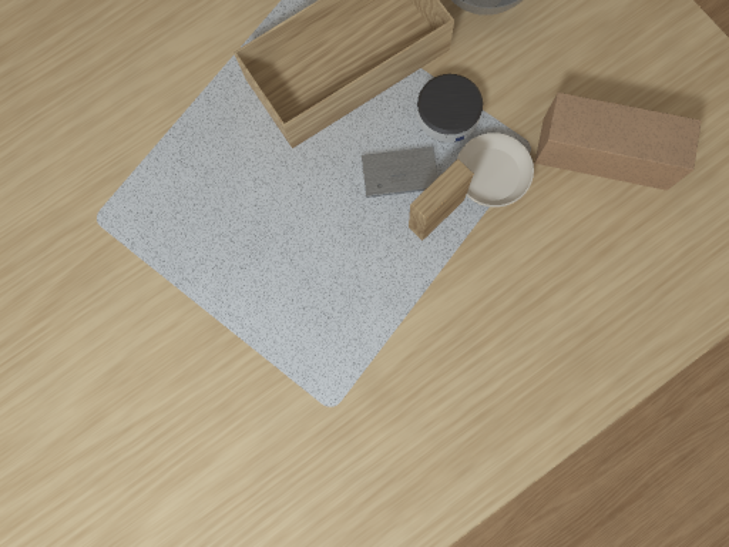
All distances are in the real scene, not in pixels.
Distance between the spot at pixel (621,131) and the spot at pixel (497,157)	0.153 meters
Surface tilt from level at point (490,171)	0°
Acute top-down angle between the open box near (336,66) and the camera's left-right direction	33°
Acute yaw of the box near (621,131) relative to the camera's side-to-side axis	13°
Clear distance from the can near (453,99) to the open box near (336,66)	0.034 meters
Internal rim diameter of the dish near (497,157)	0.096 meters
